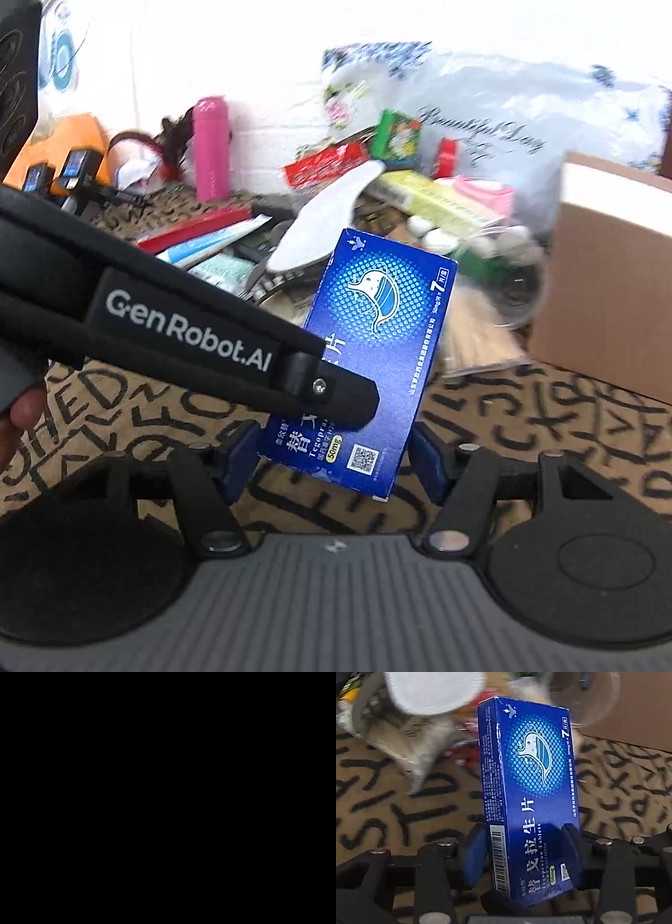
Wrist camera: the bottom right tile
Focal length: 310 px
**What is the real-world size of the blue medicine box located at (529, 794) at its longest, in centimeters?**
It measures roughly 9.9 centimeters.

